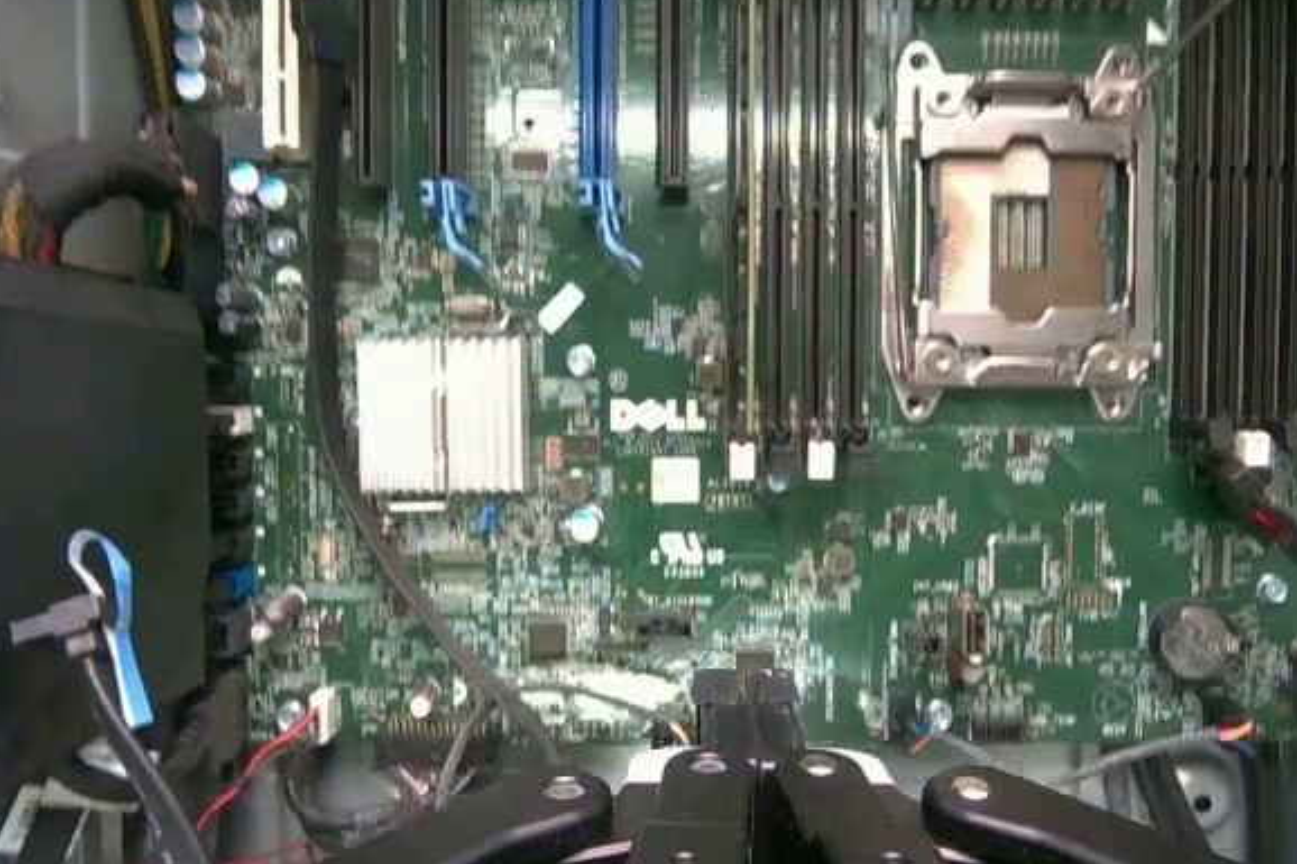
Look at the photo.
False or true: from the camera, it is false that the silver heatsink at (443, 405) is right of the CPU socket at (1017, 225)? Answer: True
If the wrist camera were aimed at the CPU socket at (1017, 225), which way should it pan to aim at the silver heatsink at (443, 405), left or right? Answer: Left
